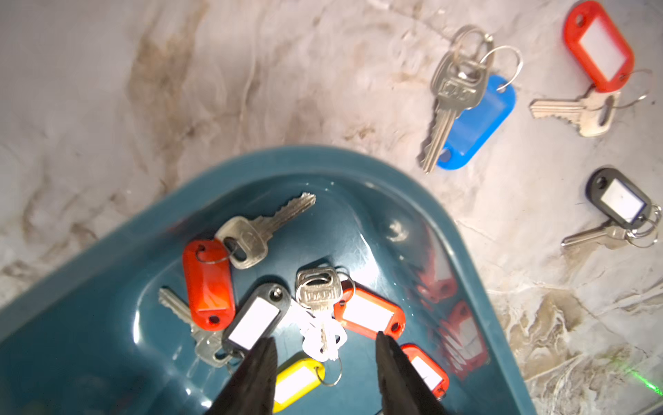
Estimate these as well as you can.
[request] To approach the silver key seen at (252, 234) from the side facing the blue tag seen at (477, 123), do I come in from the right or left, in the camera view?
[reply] right
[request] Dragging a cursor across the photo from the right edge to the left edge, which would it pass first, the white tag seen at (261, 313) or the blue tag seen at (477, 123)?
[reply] the blue tag
